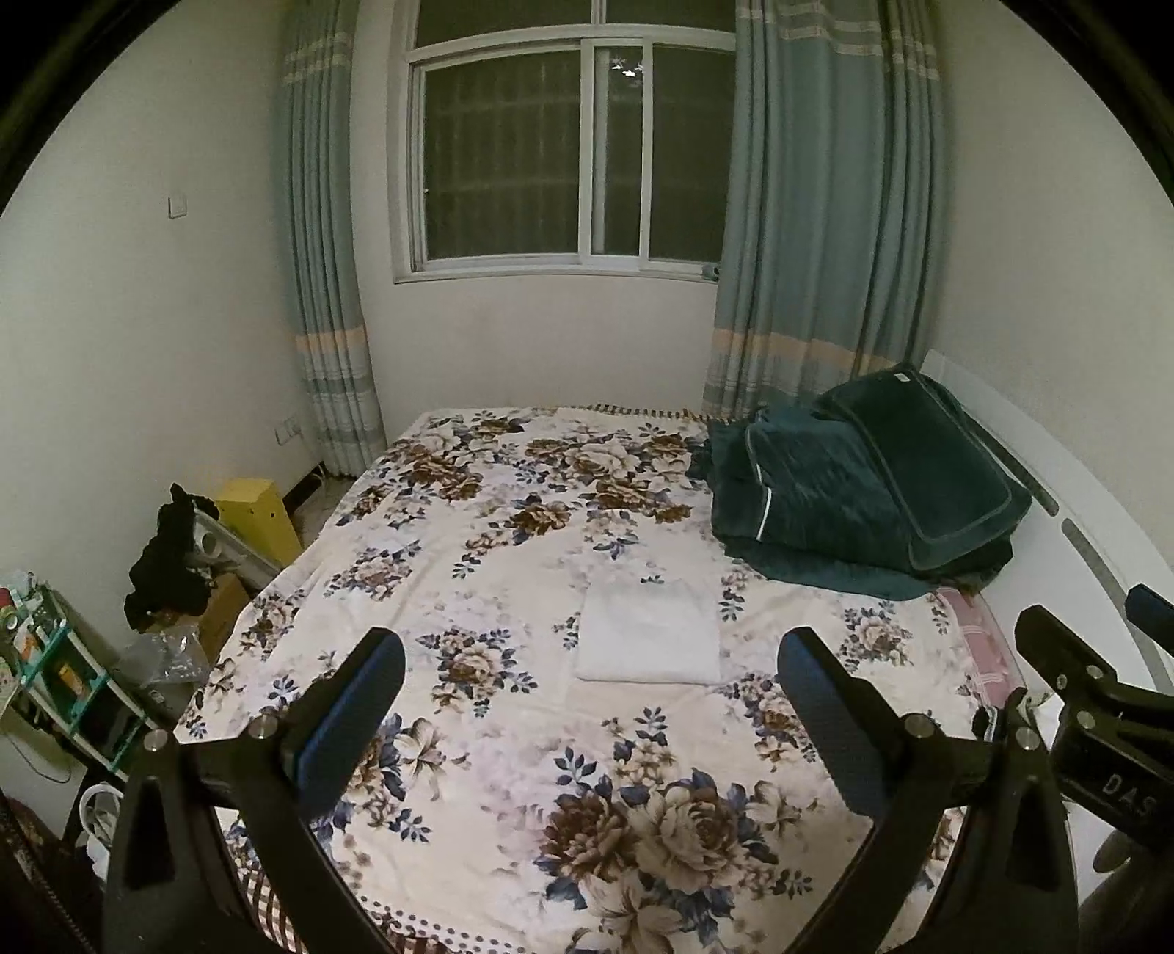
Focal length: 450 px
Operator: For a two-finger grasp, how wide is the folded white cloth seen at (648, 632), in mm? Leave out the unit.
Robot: 263
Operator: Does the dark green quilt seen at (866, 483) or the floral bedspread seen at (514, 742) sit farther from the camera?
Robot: dark green quilt
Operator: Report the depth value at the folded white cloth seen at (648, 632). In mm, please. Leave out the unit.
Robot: 810
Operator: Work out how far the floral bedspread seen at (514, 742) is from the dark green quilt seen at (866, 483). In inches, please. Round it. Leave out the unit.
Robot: 37
